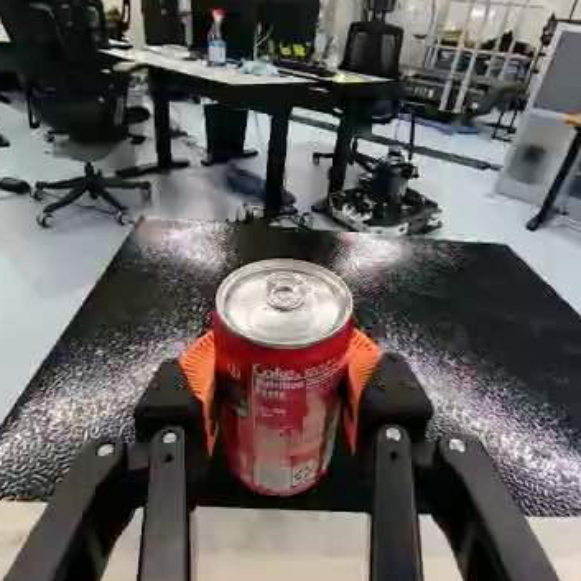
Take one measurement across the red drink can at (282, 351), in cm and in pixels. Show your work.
True size ~ 11.5 cm
Endpoints: (282, 259), (282, 494)
Size in pixels = 494 - 259 = 235 px
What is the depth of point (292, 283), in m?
0.179
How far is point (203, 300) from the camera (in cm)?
34.8
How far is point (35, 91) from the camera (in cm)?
175.2
